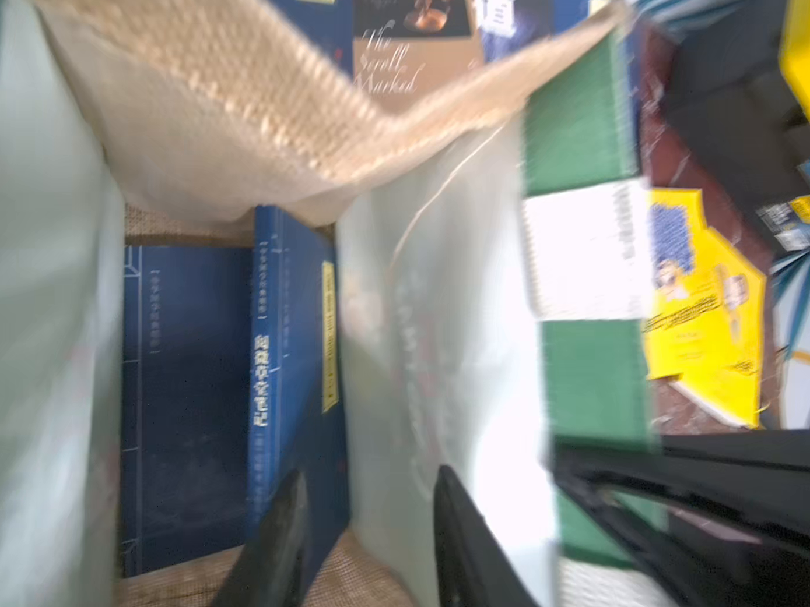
- From the wrist camera, does the blue book at 298,435 show up left or right of the gripper?
= left
- how far do I still have to push forward to be even with the navy book at 186,311
(in cm) Roughly is fine. Number only.
= 15
- Along the approach axis only, how far from the fingertips to the blue book at 298,435, in cm? Roughly is fine. Number only.
= 7
- Test item: indicate whether the navy book at 186,311 is located left or right of the gripper.
= left
